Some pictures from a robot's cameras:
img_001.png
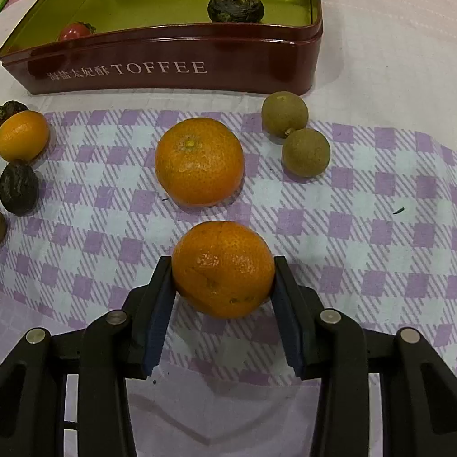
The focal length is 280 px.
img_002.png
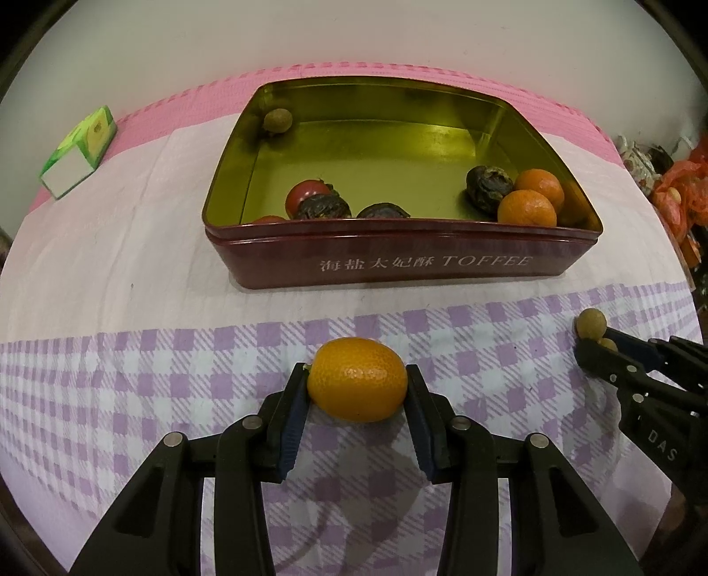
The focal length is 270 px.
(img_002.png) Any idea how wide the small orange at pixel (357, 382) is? To fit around the small orange at pixel (357, 382), the fingers should spread 1.5 in.
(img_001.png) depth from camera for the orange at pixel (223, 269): By my estimate, the orange at pixel (223, 269) is 3.8 in from the camera.
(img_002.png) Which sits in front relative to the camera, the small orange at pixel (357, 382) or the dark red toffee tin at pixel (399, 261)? Measured from the camera, the closer of the small orange at pixel (357, 382) and the dark red toffee tin at pixel (399, 261) is the small orange.
